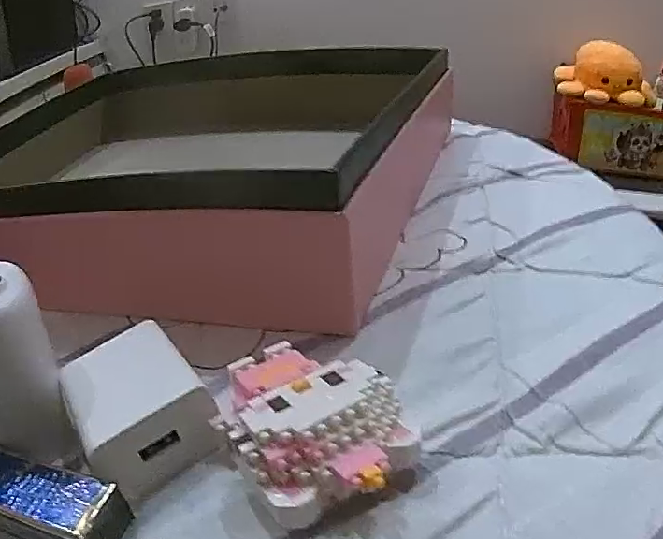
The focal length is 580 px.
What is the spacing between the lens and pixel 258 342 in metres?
0.197

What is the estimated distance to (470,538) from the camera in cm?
11.8

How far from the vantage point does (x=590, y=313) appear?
0.188m

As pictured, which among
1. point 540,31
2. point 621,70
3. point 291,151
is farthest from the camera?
point 540,31

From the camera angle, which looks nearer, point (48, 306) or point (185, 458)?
point (185, 458)

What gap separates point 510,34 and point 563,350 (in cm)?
118.5

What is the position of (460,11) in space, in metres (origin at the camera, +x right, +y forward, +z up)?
(0.257, 1.169, 0.581)

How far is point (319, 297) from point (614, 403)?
0.098 m

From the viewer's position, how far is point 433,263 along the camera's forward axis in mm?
226

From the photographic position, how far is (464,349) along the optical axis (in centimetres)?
17.8

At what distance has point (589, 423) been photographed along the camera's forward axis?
14.4 cm

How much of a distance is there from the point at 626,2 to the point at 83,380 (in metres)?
1.315

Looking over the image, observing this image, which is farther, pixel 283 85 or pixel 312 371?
pixel 283 85

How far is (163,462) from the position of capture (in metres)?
0.147

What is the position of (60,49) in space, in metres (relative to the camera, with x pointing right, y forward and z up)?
(-0.654, 1.201, 0.546)

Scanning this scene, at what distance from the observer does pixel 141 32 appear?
1301mm

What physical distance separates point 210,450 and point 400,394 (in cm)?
5.7

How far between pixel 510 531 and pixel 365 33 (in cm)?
126.7

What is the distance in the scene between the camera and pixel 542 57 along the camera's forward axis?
1.181m

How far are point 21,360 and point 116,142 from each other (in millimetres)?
318

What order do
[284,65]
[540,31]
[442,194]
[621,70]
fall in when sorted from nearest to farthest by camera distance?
1. [442,194]
2. [284,65]
3. [621,70]
4. [540,31]

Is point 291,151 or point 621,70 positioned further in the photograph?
point 621,70

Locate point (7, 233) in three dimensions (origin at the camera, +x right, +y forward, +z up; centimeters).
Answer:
(-13.9, 21.9, 2.2)
